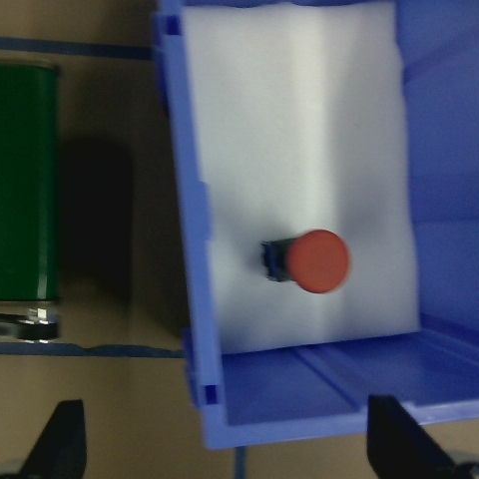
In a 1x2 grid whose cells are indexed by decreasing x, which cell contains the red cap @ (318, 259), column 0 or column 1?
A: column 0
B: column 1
A: column 0

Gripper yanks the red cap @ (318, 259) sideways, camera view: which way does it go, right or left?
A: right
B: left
B: left

